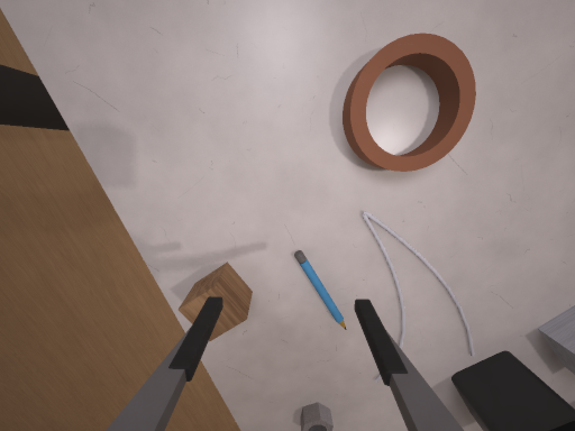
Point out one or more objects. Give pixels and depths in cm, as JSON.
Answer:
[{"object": "pen", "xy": [319, 287], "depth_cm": 24.0}, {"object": "block", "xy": [230, 294], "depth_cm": 20.8}, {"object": "bin", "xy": [511, 396], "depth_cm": 24.9}, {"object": "nut", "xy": [316, 416], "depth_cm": 28.6}]

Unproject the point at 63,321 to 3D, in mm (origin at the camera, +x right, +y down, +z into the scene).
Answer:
(-1164, 551, 1150)

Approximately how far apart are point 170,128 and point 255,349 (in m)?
0.264

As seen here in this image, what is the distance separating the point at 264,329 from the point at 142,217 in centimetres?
18.4

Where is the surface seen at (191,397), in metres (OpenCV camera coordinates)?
(-0.576, 1.094, 1.327)

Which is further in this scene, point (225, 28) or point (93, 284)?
point (93, 284)

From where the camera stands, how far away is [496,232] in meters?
0.238

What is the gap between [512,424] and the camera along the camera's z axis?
0.232 meters

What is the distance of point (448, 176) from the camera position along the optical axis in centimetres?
21.9

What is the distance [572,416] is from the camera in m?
0.216

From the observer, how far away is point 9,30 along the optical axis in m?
0.798

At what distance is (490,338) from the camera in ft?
0.915

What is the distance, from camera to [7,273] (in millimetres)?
1064

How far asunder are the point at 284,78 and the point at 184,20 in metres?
0.089

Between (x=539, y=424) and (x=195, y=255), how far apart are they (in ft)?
1.277

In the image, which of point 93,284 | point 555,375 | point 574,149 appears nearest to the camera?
point 574,149

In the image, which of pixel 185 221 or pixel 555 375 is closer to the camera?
pixel 185 221

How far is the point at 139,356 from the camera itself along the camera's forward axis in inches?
48.35
